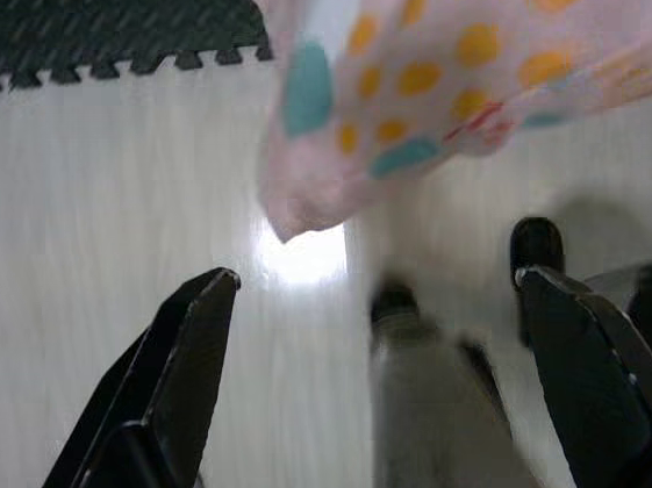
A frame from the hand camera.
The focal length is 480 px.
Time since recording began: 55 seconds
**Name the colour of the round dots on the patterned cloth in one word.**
Yellow

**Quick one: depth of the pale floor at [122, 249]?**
Its depth is about 0.649 meters.

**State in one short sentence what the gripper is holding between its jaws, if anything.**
The gripper isn't holding anything.

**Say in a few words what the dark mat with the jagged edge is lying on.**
On the floor

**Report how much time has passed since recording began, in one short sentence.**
55 seconds have passed since recording began.

